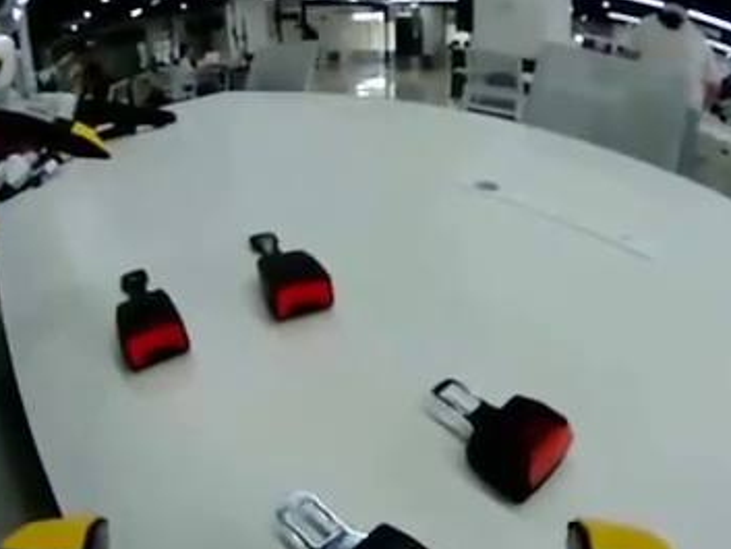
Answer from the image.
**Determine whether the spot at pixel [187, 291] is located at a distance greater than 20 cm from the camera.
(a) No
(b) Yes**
(b) Yes

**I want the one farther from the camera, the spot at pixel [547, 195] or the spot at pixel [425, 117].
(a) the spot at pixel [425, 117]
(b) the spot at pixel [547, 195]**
(a) the spot at pixel [425, 117]

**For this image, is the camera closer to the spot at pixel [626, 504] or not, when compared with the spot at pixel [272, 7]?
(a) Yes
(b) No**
(a) Yes

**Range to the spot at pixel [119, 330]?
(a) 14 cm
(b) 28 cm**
(b) 28 cm

